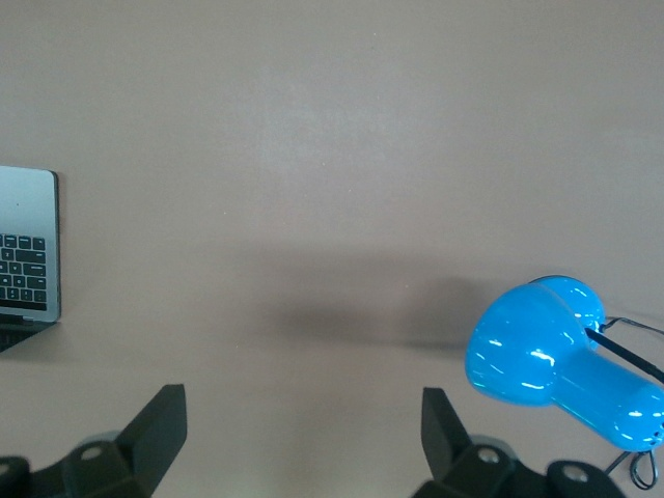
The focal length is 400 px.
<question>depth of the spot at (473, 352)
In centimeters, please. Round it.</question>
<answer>The camera is 35 centimeters from the spot at (473, 352).</answer>
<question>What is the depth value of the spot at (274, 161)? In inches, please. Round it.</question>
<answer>It's about 21 inches away.</answer>
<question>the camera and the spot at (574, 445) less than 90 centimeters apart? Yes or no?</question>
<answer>Yes</answer>
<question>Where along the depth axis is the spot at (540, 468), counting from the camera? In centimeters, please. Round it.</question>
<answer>Approximately 60 centimeters.</answer>
